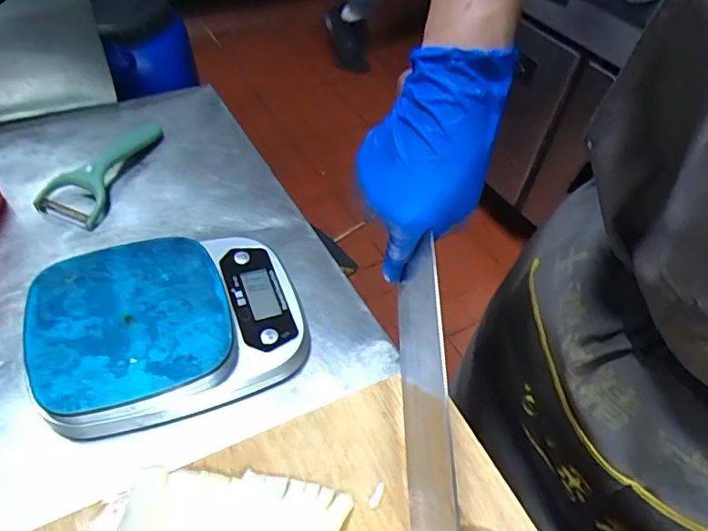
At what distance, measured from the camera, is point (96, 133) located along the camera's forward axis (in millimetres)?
540

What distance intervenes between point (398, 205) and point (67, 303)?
0.825ft

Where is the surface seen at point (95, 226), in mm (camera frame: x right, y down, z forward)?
(-231, -35, 464)

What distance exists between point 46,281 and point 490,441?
0.419m

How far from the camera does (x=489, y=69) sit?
0.281 m

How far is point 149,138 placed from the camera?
1.750 feet

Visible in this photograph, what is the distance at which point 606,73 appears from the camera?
106.3 centimetres

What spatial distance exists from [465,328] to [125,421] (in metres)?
1.083

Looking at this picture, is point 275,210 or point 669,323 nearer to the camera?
point 669,323

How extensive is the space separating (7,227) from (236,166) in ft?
0.682

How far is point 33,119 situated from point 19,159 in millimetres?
71

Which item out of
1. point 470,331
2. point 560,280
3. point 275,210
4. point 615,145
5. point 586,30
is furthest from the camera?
point 470,331

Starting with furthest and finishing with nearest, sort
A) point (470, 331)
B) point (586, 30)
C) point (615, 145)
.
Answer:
point (470, 331), point (586, 30), point (615, 145)

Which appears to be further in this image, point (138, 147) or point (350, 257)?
point (350, 257)

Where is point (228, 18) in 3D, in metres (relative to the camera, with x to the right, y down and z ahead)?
(-0.467, -0.922, 1.938)

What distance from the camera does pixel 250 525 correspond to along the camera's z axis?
0.298m

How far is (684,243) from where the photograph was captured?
214 millimetres

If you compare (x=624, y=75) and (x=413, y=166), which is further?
(x=413, y=166)

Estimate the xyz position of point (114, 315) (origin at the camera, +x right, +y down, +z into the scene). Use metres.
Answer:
(-0.172, 0.036, 0.372)

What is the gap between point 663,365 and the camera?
0.279 metres

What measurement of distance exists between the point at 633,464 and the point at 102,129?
0.556 metres

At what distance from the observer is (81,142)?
52.9 centimetres

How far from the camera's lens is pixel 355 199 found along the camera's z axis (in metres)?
1.506
